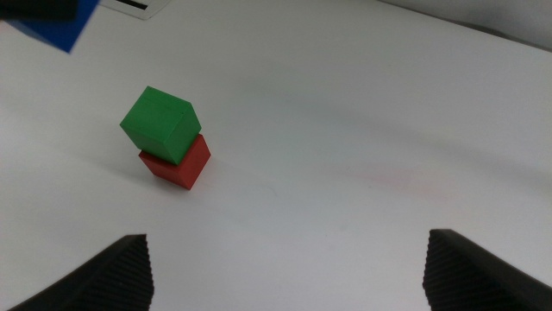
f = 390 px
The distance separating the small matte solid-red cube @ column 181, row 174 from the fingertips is 316 mm.
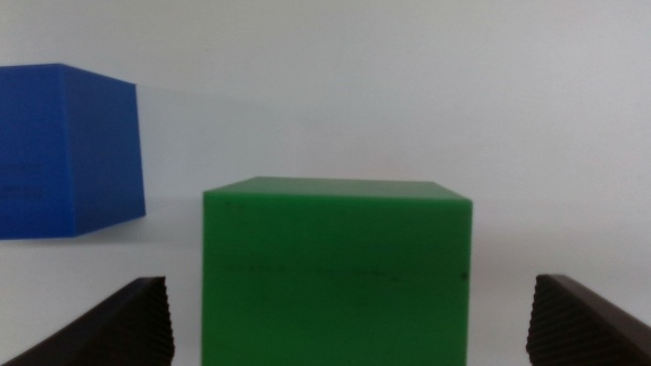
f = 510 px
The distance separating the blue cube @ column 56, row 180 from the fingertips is 93 mm.
